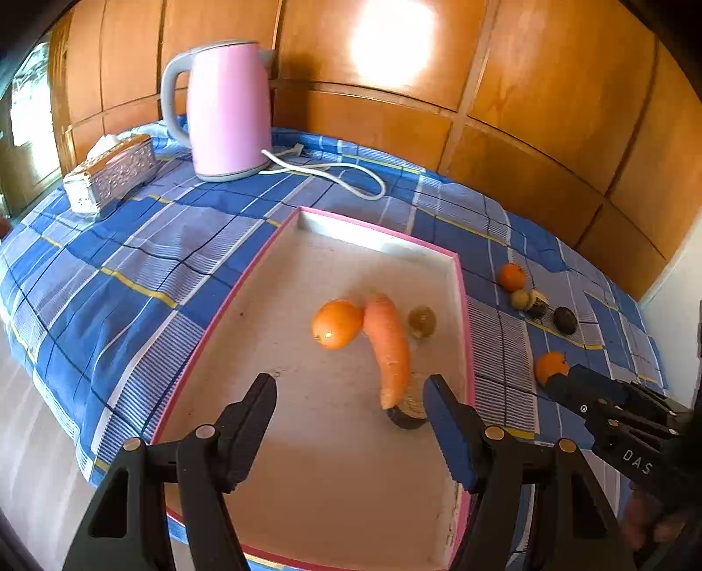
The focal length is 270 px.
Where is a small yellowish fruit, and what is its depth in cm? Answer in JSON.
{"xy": [422, 322], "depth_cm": 22.1}
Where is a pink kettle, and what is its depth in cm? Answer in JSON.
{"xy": [228, 114], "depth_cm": 30.0}
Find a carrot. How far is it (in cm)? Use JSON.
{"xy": [388, 346], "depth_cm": 17.7}
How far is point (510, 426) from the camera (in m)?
0.187
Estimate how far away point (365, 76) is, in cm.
37.2
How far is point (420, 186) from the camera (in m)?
0.446
